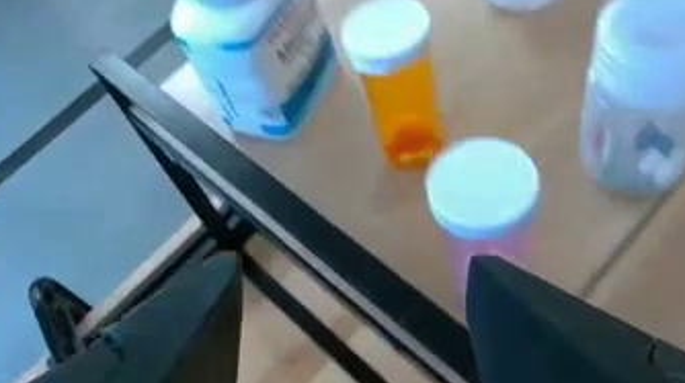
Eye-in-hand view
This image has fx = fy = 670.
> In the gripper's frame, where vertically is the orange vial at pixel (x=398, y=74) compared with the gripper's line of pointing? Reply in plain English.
It's 14 millimetres up.
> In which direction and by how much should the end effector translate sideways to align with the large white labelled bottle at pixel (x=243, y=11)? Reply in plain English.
31 millimetres left, roughly.
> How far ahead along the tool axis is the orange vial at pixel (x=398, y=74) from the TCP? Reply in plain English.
About 102 millimetres, forward only.
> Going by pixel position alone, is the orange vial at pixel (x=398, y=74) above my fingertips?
Yes.
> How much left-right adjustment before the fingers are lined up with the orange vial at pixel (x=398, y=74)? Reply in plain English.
Roughly 17 millimetres right.
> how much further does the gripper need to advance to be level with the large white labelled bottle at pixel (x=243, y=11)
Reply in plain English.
Something like 125 millimetres.
